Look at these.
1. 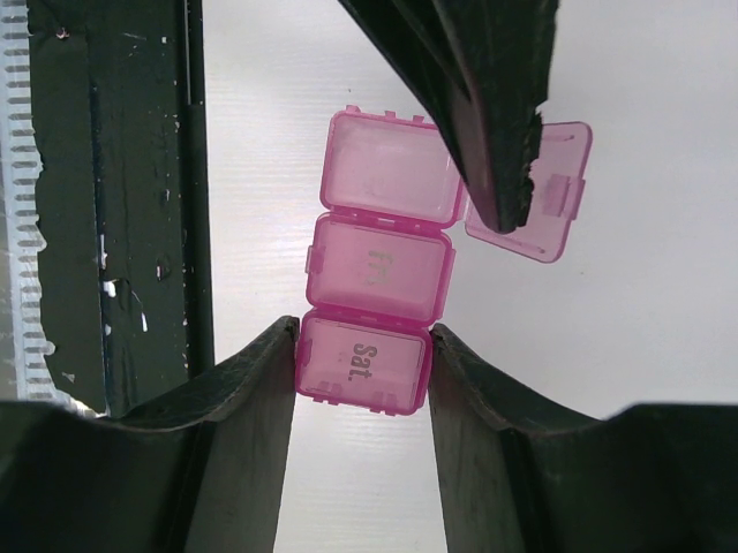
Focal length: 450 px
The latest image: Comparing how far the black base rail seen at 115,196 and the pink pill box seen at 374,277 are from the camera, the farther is the black base rail.
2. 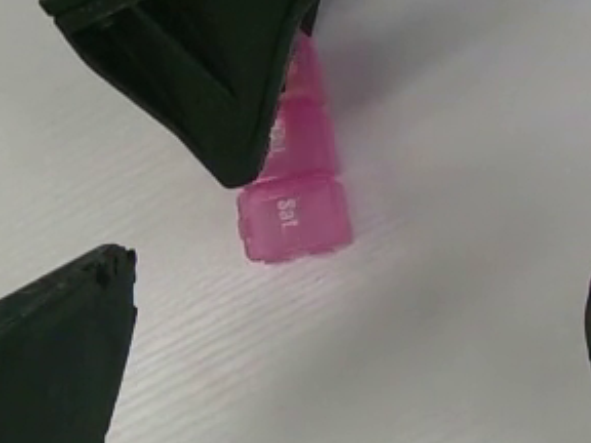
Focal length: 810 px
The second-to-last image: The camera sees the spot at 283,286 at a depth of 12.4 inches.
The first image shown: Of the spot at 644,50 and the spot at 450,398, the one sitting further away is the spot at 644,50.
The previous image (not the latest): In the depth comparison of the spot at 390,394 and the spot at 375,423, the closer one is the spot at 390,394.
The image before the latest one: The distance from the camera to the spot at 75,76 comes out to 12.1 inches.
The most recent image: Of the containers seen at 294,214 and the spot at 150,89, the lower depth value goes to the spot at 150,89.
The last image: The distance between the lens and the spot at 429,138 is 12.8 inches.
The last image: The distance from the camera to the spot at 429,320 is 12.6 inches.
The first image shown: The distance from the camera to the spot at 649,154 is 11.8 inches.
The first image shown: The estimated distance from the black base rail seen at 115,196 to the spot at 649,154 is 14.4 inches.
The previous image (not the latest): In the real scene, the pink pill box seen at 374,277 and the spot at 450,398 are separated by 1.6 inches, point to point.
